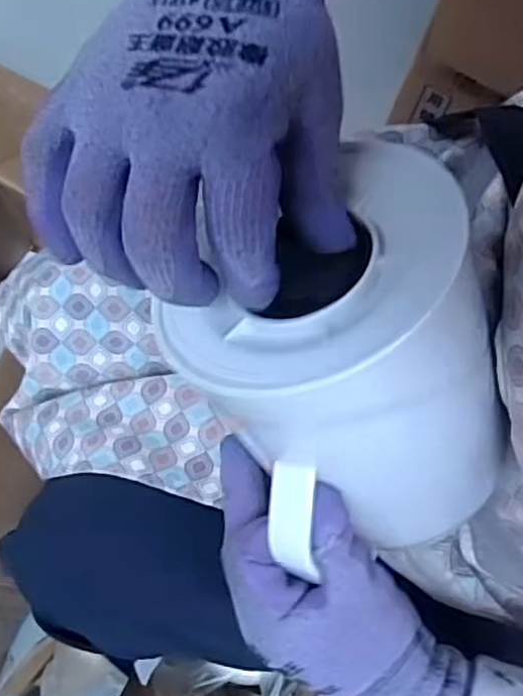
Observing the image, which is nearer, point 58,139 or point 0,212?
point 58,139

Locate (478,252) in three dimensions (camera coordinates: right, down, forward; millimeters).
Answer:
(118, -51, 392)

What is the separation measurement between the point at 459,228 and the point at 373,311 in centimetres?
4.2

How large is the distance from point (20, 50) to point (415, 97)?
2.268 ft

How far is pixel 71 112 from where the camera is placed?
23.8cm

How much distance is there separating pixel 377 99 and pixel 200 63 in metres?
0.855

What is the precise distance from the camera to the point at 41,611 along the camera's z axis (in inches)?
15.71

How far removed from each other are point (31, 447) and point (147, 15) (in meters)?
0.311

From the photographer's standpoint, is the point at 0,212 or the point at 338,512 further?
the point at 0,212

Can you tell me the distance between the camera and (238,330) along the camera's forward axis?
0.890 ft

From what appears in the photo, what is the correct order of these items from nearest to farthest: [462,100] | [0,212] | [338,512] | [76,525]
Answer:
[338,512], [76,525], [462,100], [0,212]

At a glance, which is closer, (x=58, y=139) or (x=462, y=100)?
(x=58, y=139)

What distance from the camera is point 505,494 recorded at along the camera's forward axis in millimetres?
380

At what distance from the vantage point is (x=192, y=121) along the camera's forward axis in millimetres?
220

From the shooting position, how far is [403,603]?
30.0cm

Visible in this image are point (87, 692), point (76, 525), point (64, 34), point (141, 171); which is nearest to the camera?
point (141, 171)

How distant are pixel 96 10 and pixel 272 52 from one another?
1001 mm

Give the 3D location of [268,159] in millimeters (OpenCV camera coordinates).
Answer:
(2, -60, 230)

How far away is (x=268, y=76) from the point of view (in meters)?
0.224

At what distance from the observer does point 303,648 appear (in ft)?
0.954

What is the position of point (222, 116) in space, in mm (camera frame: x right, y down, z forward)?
(-12, -70, 218)

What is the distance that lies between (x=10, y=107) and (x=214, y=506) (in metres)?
0.646

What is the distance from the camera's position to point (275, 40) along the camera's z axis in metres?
0.226
